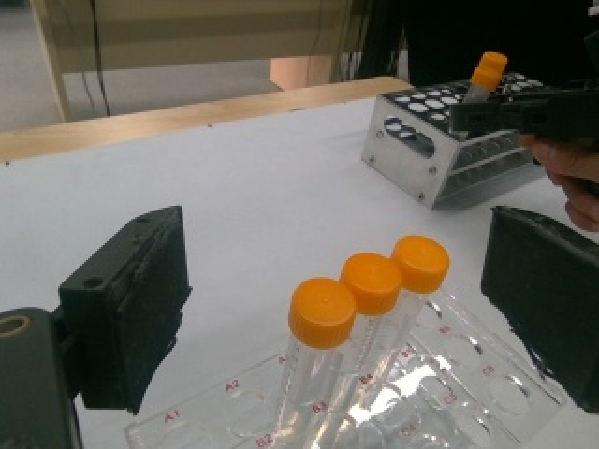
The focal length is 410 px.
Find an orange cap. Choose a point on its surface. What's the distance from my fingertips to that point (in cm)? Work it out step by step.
Where the fingertips would meet: pixel (329, 231), depth ~ 11.2 cm
Orange cap: pixel (322, 311), depth ~ 12.4 cm
Ahead = object depth - fingertip depth = 12.4 - 11.2 = 1.2 cm
Right of the fingertips ~ -0.1 cm
Down from the fingertips ~ 2.5 cm
Distance = sqrt(ahead**2 + right**2 + down**2) = sqrt(1.2**2 + (-0.1)**2 + 2.5**2) = 2.8 cm
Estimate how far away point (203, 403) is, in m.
0.150
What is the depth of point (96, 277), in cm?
6.7
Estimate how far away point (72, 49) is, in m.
1.337
